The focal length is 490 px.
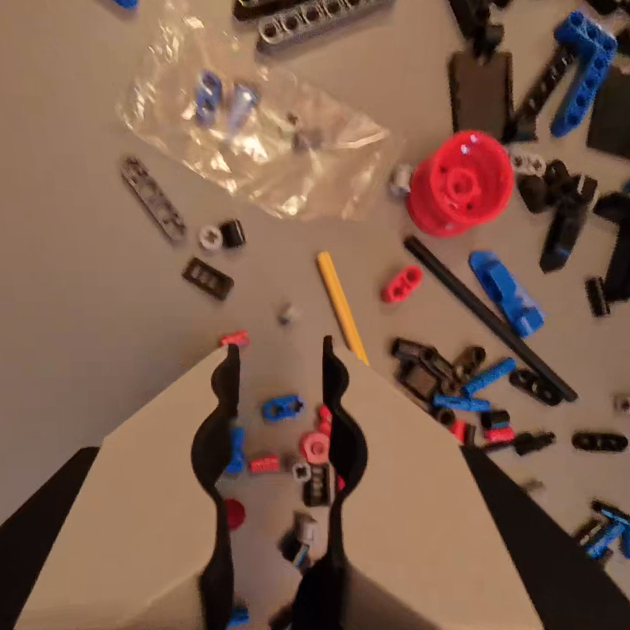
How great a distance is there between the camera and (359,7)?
0.618ft

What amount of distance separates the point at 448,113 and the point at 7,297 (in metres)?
0.169

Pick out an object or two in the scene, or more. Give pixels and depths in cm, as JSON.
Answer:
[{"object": "red wheel hub", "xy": [457, 183], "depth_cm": 19.0}, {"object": "yellow axle", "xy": [340, 303], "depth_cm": 17.9}]

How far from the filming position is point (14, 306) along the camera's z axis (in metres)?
0.153

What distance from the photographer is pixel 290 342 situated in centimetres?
17.7

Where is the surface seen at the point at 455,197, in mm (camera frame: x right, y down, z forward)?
(48, -38, 185)

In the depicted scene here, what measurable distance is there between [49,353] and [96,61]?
0.312 ft

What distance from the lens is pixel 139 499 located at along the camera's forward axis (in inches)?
2.97

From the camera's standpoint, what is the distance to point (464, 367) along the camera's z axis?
0.633 feet

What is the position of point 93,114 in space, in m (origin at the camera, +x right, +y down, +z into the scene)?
(-0.072, -0.062, 0.168)

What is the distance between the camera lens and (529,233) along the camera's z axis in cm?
20.8

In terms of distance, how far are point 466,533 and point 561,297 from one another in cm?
16.0

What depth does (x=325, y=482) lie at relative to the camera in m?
0.171

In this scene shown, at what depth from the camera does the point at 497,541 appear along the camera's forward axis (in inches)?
2.85
